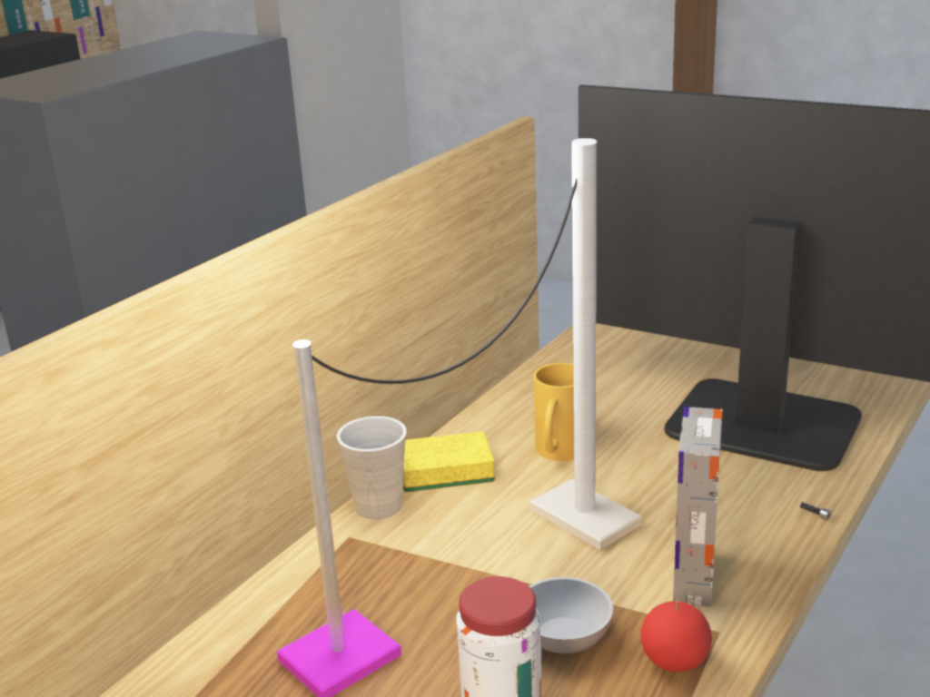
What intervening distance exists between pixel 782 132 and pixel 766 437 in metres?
0.38

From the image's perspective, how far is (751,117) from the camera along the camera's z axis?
130.1 cm

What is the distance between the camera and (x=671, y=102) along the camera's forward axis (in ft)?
4.40

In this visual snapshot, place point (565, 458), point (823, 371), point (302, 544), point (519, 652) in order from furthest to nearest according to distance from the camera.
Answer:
point (823, 371)
point (565, 458)
point (302, 544)
point (519, 652)

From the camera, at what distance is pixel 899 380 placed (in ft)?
5.08

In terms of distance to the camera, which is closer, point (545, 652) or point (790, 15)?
point (545, 652)

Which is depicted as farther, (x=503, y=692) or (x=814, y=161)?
(x=814, y=161)

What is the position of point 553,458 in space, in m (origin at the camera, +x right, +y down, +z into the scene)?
(0.110, 0.137, 1.403)

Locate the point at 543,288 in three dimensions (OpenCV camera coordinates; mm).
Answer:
(256, -196, 3687)

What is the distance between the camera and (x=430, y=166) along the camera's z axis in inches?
64.08

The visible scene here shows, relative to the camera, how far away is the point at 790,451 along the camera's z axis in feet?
4.52

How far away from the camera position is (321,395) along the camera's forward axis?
4.979ft

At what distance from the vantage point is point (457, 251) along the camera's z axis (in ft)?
5.69

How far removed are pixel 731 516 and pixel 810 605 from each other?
5.82 inches

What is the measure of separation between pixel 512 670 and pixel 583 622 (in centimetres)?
21.7

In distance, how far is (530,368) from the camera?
1635 millimetres

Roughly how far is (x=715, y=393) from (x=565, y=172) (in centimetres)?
215.0
